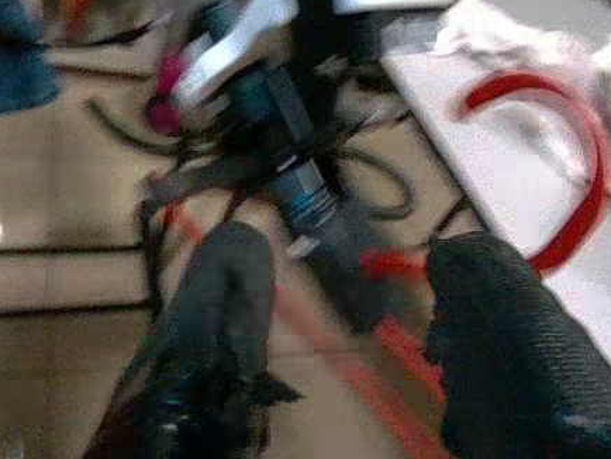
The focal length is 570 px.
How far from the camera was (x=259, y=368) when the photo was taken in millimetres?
74

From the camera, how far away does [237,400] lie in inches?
2.67

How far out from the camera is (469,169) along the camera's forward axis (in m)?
0.462

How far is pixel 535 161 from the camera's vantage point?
1.648ft

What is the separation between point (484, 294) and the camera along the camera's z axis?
78 mm

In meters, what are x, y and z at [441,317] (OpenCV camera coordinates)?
(0.021, 0.014, 0.089)

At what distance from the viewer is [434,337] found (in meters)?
0.090

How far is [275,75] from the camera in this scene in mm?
206

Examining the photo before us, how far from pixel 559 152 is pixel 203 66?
421 millimetres

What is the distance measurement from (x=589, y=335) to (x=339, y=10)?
0.132 m

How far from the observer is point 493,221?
1.385 feet

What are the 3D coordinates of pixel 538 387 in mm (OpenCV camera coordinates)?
(26, 18, 62)

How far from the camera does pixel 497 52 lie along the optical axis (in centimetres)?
65.5

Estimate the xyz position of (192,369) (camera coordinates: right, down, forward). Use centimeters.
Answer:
(-1.3, 1.6, 6.6)

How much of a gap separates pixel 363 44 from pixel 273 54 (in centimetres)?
3.9

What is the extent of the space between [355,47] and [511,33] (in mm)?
553
